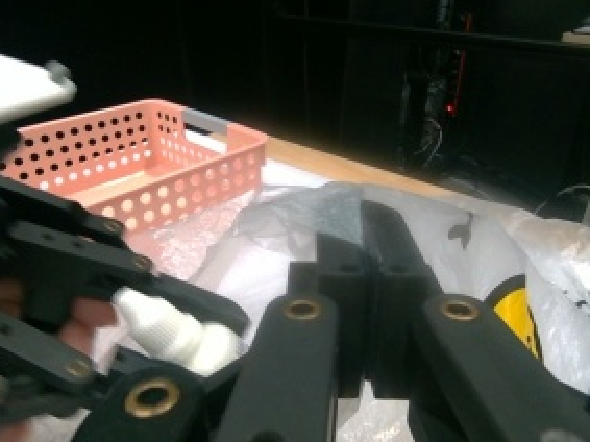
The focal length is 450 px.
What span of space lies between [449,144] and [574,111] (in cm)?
50.1

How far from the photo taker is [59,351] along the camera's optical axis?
138 millimetres

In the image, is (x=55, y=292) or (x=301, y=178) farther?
(x=301, y=178)

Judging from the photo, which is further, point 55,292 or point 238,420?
point 55,292

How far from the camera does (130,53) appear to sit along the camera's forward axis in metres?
1.167

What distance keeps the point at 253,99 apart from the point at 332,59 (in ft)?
1.004

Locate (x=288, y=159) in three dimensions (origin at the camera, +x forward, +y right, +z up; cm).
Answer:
(60.4, -0.7, 8.2)

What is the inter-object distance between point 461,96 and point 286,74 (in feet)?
2.528

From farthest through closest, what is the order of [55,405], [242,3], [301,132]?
1. [301,132]
2. [242,3]
3. [55,405]

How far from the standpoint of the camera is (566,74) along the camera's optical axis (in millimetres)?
1471

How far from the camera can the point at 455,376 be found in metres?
0.059

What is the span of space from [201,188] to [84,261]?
0.721 ft

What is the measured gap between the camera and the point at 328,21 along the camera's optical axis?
51.42 inches

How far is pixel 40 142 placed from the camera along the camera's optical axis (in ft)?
1.545

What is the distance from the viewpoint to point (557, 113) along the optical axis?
4.994ft

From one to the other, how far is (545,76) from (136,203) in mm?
1614

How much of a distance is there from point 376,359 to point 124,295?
0.350 feet

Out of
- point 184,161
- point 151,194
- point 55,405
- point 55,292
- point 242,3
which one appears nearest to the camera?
point 55,405

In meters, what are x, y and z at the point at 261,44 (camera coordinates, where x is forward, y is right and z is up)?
(1.412, -0.101, 0.545)

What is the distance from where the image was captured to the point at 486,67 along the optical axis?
168.1 centimetres

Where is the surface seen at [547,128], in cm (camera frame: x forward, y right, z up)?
(156.5, 89.8, 33.1)

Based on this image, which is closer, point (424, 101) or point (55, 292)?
point (55, 292)

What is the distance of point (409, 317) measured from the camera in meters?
0.079
